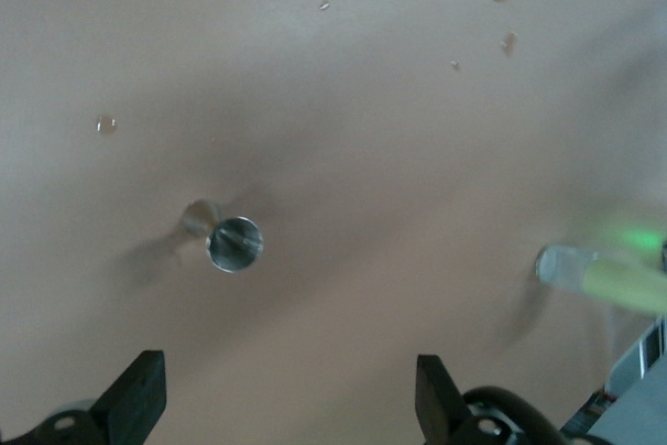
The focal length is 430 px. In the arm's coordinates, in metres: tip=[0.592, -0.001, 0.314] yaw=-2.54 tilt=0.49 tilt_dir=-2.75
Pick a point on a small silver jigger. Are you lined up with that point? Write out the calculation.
Small silver jigger: pixel (234, 239)
Where the gripper would land: (166, 226)
Offset right in the image ~ 0.039 m
Offset up in the image ~ 0.004 m
Image right, in the arm's axes = (cos(yaw), sin(yaw)) = (cos(-2.54), sin(-2.54)) = (-0.824, -0.566)
Image up, in the arm's axes = (-sin(yaw), cos(yaw)) = (0.566, -0.824)
Move = offset right * image right + offset up * image up = 0.039 * (-0.824, -0.566) + 0.004 * (0.566, -0.824) = (-0.030, -0.025) m
Target = tip + move = (0.592, -0.001) + (-0.030, -0.025) = (0.562, -0.026) m
Length of the move = sqrt((-0.030)**2 + (-0.025)**2) = 0.039 m
Lined up (within 0.02 m)? 0.039 >= 0.02, so no
